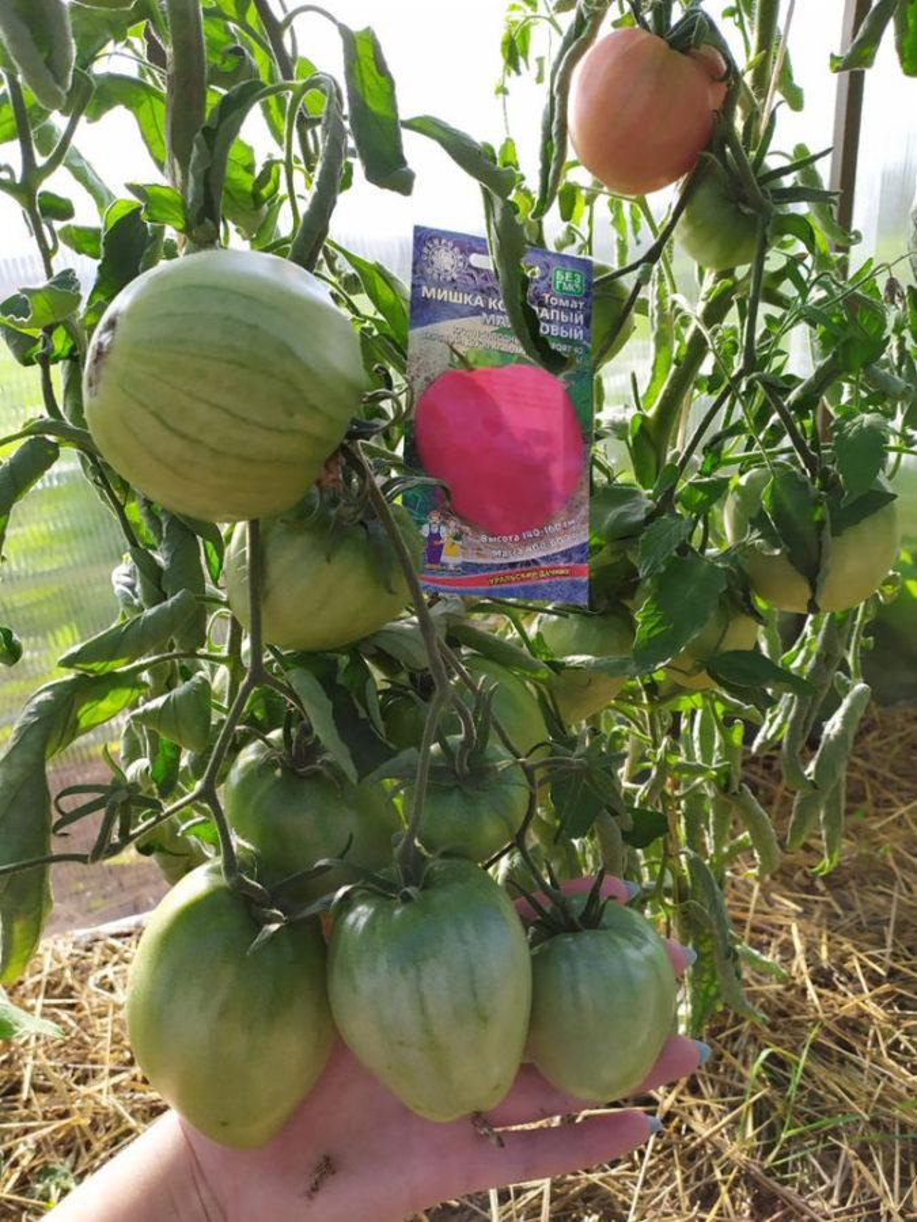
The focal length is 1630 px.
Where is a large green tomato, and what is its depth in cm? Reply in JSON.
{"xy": [228, 1010], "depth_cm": 53.2}
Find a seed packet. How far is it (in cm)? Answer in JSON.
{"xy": [497, 427], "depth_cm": 62.9}
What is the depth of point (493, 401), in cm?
63.1
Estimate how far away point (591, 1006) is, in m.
0.549
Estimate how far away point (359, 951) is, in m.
0.513
